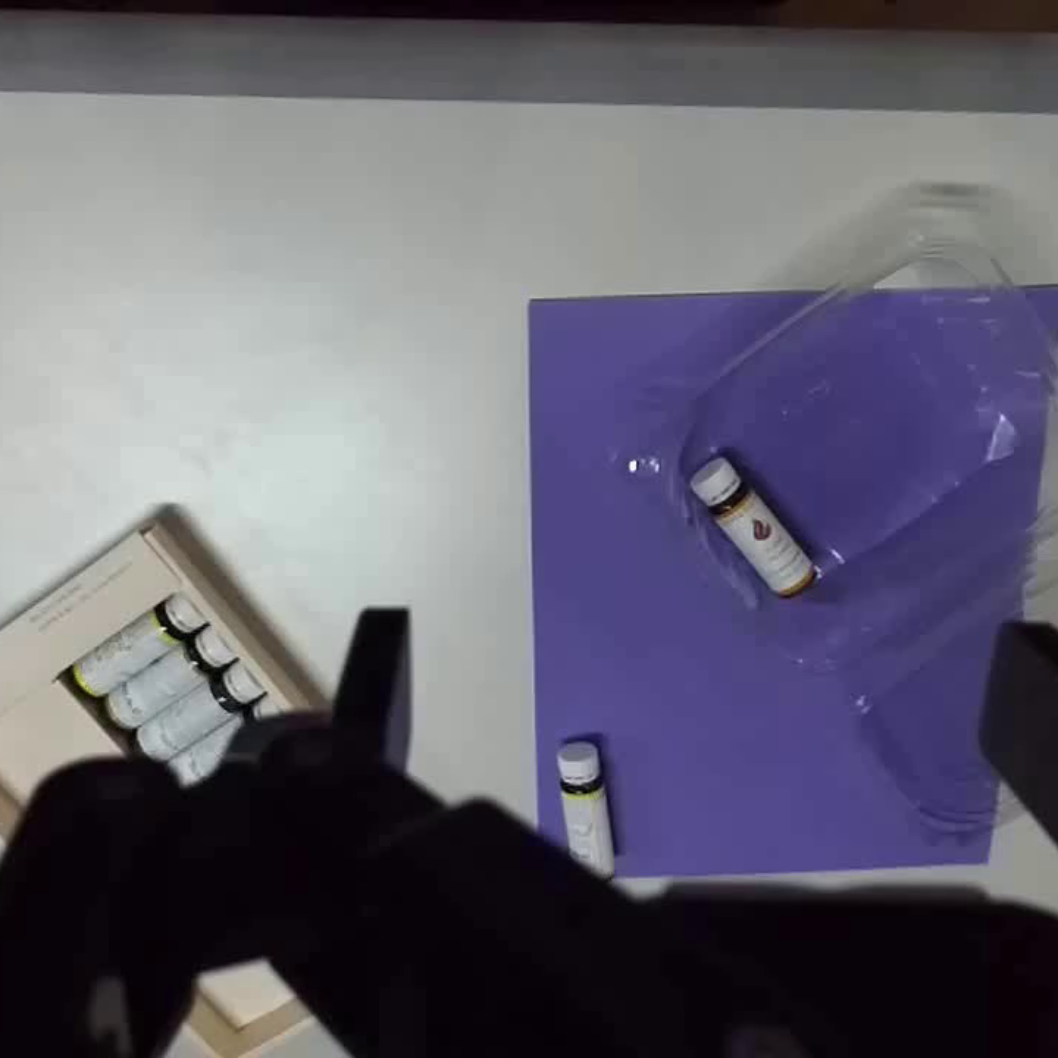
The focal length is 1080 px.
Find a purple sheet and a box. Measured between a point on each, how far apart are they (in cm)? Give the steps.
Purple sheet: pixel (570, 617), depth: about 57.1 cm
Box: pixel (63, 617), depth: about 54.0 cm
Offset across the image: about 25.6 cm
Depth offset = 57.1 - 54.0 = 3.1 cm
Total distance = sqrt(offset across the image^2 + depth offset^2) = sqrt(25.6^2 + 3.1^2) = 25.8 cm
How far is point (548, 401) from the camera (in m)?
0.53
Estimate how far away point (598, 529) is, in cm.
55.6
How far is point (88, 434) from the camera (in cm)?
53.6
